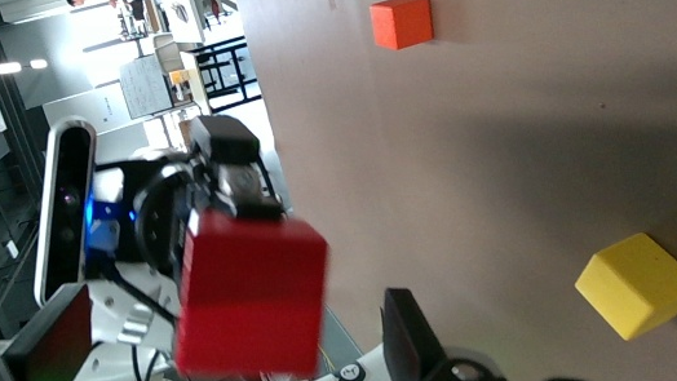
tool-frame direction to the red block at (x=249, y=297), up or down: Down.
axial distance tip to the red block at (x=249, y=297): 1.9 inches.
